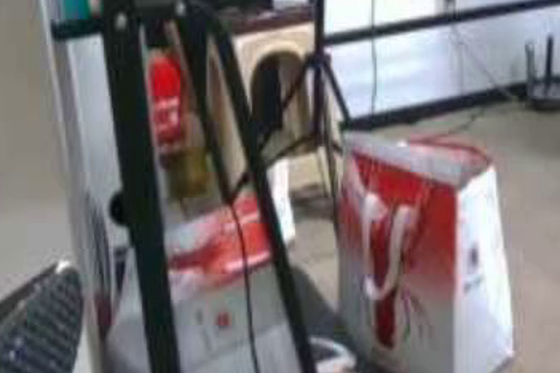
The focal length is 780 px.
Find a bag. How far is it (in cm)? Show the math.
Pixel: (426, 310)
Opposite edges: (338, 271), (506, 264)
Size in the image = √((506 − 338)² + (271 − 264)²) = 168 px
True size ≈ 30.6 cm
Distance from the camera = focal length × true size ÷ size in the image = 780 × 30.6 ÷ 168 = 142.1 cm
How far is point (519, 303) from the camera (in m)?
1.627
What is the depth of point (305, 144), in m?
2.153
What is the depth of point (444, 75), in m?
3.150
